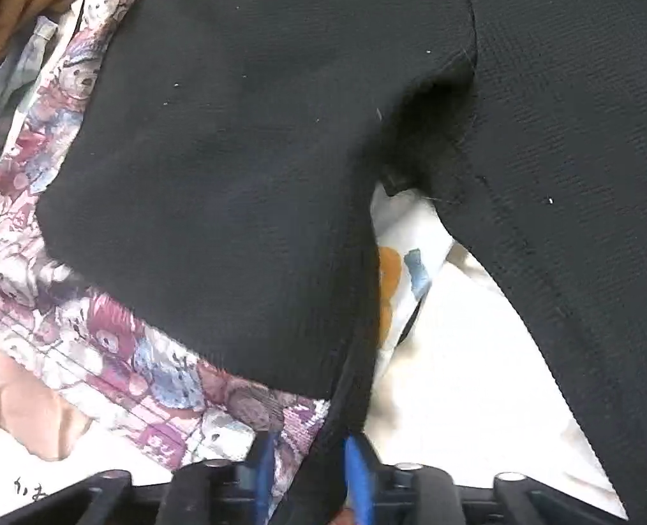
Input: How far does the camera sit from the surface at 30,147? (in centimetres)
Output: 29.0
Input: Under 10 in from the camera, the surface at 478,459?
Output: yes
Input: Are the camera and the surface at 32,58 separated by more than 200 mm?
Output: yes
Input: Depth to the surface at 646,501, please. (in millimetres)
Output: 126
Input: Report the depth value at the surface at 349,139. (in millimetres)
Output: 192
